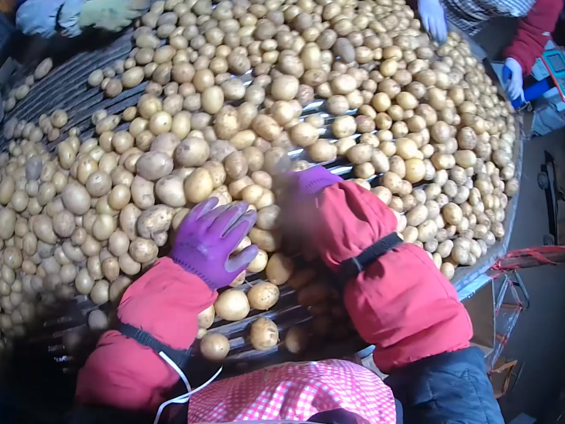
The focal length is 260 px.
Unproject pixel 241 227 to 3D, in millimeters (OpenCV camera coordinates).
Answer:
(-57, 21, 358)

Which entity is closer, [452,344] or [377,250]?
[452,344]

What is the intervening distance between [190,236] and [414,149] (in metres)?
0.459

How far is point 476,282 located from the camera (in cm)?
46.0

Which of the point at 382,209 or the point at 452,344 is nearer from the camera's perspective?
the point at 452,344

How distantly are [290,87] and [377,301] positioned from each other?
0.384 meters

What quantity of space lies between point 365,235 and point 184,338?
274mm

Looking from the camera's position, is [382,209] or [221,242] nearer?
[382,209]

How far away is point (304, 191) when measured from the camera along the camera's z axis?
0.374 metres

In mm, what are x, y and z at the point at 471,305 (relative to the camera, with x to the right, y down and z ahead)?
(430, 207, 445)

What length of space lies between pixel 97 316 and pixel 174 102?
44.4 cm

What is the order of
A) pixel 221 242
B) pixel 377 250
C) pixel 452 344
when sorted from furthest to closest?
pixel 221 242
pixel 377 250
pixel 452 344

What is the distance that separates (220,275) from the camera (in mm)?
353

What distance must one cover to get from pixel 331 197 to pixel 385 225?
7.6 centimetres

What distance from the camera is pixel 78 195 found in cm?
33.5

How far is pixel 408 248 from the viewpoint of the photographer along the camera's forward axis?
28.1 cm

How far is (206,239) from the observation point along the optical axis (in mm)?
337

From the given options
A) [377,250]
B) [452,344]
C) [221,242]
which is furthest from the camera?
[221,242]

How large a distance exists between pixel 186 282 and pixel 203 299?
0.144 ft

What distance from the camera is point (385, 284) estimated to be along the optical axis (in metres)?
0.255

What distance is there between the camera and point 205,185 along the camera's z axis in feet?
1.221

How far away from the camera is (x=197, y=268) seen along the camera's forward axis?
33.7 cm

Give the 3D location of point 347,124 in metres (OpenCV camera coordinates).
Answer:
(0.128, -0.174, 0.485)
